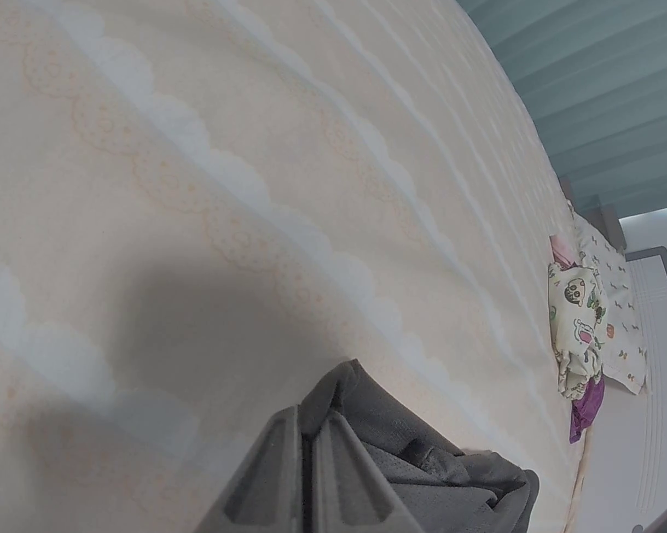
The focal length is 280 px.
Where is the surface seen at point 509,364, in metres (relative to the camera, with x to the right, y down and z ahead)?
(0.161, 0.088, 0.230)

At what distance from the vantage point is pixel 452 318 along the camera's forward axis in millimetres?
168

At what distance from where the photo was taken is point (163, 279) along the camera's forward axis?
71mm

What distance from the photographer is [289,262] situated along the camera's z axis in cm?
9.9

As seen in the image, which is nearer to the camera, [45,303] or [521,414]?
[45,303]

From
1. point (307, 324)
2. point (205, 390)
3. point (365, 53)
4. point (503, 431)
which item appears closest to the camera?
point (205, 390)

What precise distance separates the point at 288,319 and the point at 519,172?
1.606ft

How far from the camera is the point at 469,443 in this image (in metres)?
0.17

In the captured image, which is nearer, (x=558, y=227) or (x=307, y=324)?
(x=307, y=324)

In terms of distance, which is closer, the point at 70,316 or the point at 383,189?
the point at 70,316

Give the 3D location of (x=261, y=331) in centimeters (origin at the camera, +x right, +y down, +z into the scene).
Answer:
(-2.3, 2.1, 8.8)

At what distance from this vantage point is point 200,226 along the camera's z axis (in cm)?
8.0

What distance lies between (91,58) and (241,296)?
9.6 centimetres

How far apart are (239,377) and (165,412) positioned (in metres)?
0.02

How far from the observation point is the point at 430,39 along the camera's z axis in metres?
0.28

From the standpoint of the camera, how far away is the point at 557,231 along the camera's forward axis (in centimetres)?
61.0

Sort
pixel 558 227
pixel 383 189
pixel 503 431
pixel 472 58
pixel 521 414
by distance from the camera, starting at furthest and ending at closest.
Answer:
pixel 558 227, pixel 472 58, pixel 521 414, pixel 503 431, pixel 383 189

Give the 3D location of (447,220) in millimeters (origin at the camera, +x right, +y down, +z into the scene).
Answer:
(77, -31, 185)

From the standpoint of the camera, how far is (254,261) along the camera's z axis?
90mm

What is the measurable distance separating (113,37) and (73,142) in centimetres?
4.6

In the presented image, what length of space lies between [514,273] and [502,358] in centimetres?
10.4

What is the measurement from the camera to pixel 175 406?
66mm

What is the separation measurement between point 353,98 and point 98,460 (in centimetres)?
18.4
